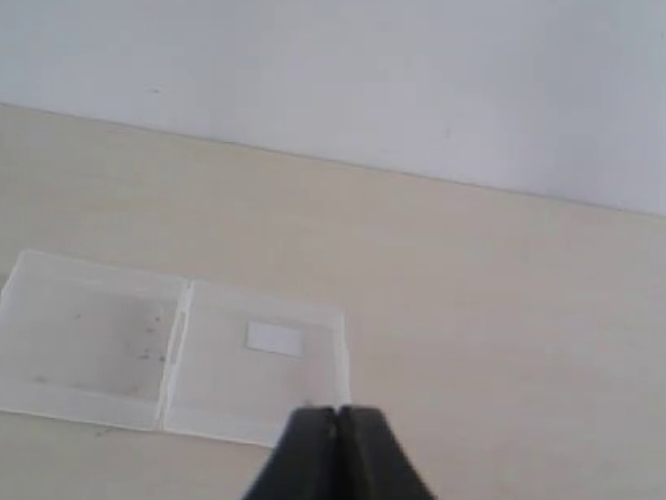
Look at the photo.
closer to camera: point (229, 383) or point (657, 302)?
Point (229, 383).
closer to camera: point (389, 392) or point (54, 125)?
Point (389, 392).
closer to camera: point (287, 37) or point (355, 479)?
Point (355, 479).
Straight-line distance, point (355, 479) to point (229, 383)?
Around 13.4 inches.
